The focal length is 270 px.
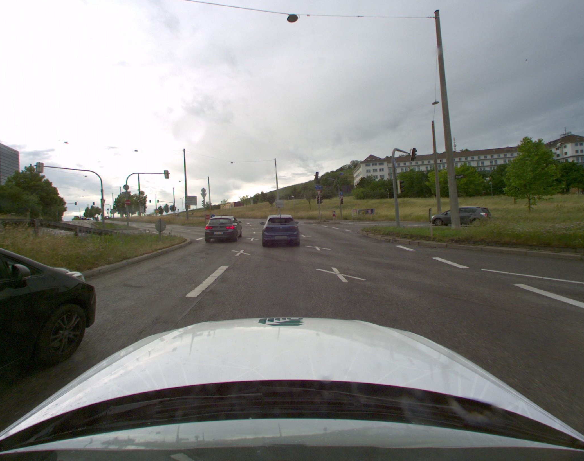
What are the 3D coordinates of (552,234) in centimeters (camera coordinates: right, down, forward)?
(852, 10, 948)

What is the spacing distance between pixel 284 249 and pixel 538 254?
8.51 metres

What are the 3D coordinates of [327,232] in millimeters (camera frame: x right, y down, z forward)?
(2311, 147, 18754)

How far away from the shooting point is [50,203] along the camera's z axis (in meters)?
51.4

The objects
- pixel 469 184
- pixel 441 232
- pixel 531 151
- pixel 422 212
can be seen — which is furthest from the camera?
pixel 469 184

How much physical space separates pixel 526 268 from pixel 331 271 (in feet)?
16.6

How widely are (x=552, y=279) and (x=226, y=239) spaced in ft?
39.6

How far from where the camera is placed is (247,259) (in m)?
9.34

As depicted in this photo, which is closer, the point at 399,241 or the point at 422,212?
the point at 399,241

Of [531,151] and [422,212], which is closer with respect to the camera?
[531,151]

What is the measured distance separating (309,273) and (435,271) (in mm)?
3217

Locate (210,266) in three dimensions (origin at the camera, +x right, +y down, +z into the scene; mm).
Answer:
(-2529, 1074, 8336)

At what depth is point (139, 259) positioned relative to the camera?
9039 millimetres

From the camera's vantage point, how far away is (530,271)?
7.06 metres

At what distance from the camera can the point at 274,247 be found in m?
12.0

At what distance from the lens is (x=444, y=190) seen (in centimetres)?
6196

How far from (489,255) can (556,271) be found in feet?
7.13

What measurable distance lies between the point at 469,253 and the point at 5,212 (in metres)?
47.0

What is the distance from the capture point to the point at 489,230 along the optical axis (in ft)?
37.3

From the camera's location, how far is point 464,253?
9661mm

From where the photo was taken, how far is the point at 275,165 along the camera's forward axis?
53.8 metres

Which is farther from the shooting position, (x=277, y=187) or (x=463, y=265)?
(x=277, y=187)

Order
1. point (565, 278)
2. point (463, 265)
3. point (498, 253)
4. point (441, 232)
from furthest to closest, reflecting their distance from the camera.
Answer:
point (441, 232) > point (498, 253) > point (463, 265) > point (565, 278)
